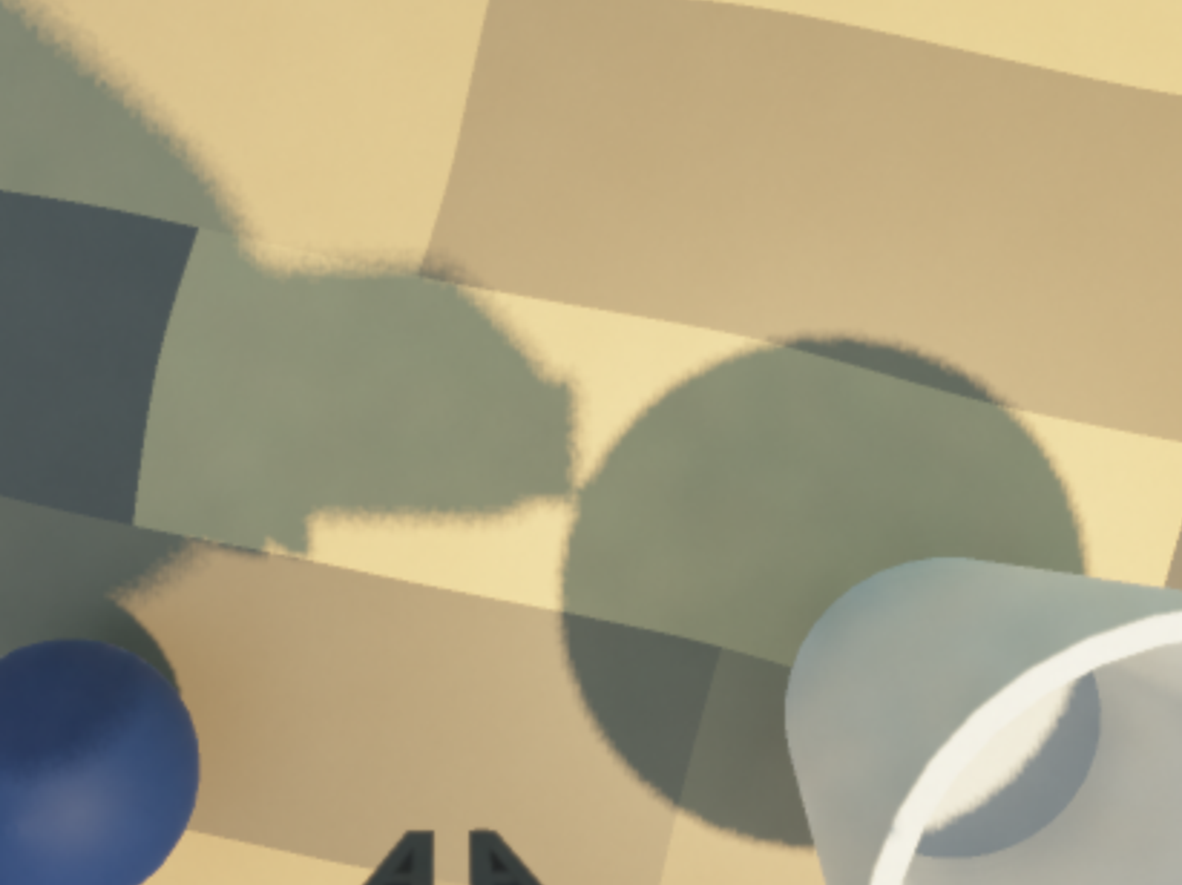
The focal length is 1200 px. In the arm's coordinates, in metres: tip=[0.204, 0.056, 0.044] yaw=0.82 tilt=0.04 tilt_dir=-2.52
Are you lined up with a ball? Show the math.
Ball: pixel (58, 777)
Where the gripper would land: (466, 655)
Error right in the picture: about -0.058 m
Error up in the picture: about -0.006 m
Picture right, in the arm's axes = (cos(yaw), sin(yaw)) = (cos(0.82), sin(0.82)) = (0.682, 0.731)
Picture up, in the arm's axes = (-sin(yaw), cos(yaw)) = (-0.731, 0.682)
Move = error right * picture right + error up * picture up = -0.058 * (0.682, 0.731) + (-0.006) * (-0.731, 0.682) = (-0.035, -0.046) m
New position = tip + move = (0.204, 0.056) + (-0.035, -0.046) = (0.169, 0.010) m
Distance to move = sqrt((-0.035)^2 + (-0.046)^2) = 0.058 m
Lined up (within 0.02 m)? 0.058 >= 0.02, so no
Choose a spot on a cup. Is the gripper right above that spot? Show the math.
Cup: pixel (1091, 774)
Where the gripper would land: (466, 655)
Error right in the picture: about 0.104 m
Error up in the picture: about -0.019 m
Picture right, in the arm's axes = (cos(yaw), sin(yaw)) = (cos(0.82), sin(0.82)) = (0.682, 0.731)
Picture up, in the arm's axes = (-sin(yaw), cos(yaw)) = (-0.731, 0.682)
Move = error right * picture right + error up * picture up = 0.104 * (0.682, 0.731) + (-0.019) * (-0.731, 0.682) = (0.085, 0.063) m
New position = tip + move = (0.204, 0.056) + (0.085, 0.063) = (0.289, 0.119) m
Distance to move = sqrt(0.085^2 + 0.063^2) = 0.106 m
Lined up (within 0.02 m)? 0.106 >= 0.02, so no
